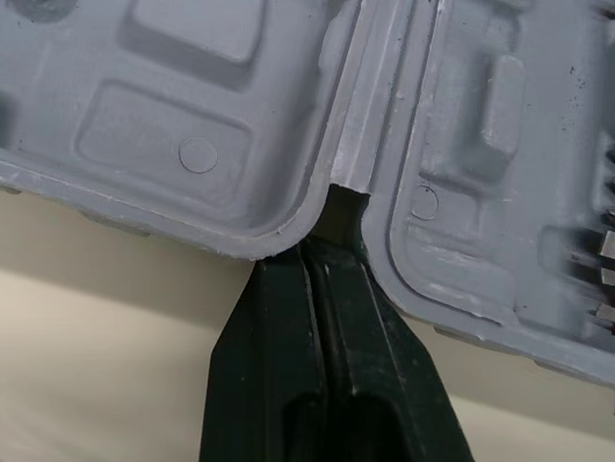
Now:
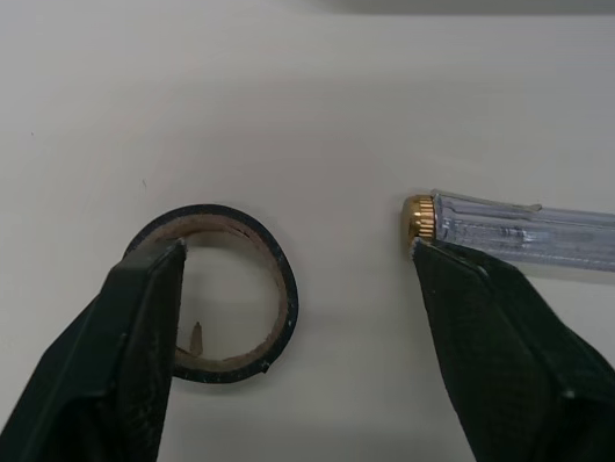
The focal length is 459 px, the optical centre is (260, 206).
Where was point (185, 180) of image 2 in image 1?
out of view
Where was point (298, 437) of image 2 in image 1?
out of view
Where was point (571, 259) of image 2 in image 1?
out of view
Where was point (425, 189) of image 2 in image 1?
out of view
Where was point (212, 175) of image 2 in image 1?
out of view
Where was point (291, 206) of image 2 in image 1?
out of view
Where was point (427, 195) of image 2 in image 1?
out of view
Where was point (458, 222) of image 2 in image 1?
out of view
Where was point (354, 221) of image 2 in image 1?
out of view
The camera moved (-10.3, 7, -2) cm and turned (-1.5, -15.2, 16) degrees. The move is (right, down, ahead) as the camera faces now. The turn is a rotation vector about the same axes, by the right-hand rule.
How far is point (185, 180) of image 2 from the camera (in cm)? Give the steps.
Same point in image 1: out of view, so can't triangulate
Depth ≈ 11.9 cm
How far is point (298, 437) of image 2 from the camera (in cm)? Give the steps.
Same point in image 1: out of view, so can't triangulate
Depth ≈ 9.7 cm
